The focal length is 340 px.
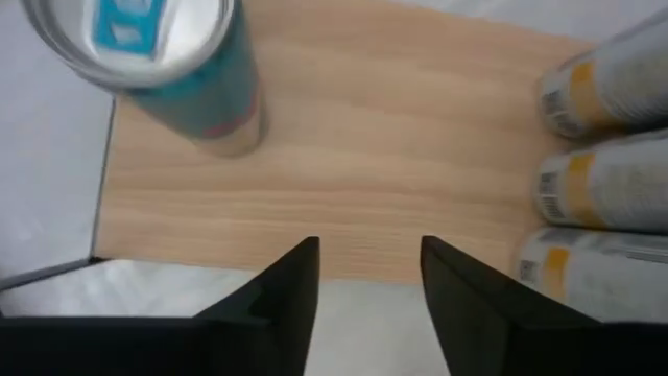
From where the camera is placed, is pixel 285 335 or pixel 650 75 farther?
pixel 650 75

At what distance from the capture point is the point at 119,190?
0.668ft

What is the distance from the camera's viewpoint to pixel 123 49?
0.284 feet

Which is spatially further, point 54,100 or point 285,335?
point 54,100

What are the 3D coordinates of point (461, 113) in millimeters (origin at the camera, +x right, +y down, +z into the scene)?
(88, -55, 238)

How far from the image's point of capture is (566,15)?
0.301 metres

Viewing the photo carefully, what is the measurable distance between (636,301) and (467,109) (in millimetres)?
145

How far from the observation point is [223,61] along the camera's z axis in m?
0.098

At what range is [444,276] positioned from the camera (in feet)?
0.280

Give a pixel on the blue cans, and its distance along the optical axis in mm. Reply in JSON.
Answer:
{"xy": [157, 63], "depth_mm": 88}

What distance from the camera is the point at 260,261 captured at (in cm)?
21.1

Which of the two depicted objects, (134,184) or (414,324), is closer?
(134,184)

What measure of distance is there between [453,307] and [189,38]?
3.79 inches

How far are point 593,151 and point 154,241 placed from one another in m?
0.270

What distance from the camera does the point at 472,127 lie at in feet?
0.782

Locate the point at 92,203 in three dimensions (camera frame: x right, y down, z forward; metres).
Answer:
(-0.177, 0.009, 0.242)

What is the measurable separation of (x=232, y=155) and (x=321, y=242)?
79 millimetres

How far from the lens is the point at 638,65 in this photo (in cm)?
17.4
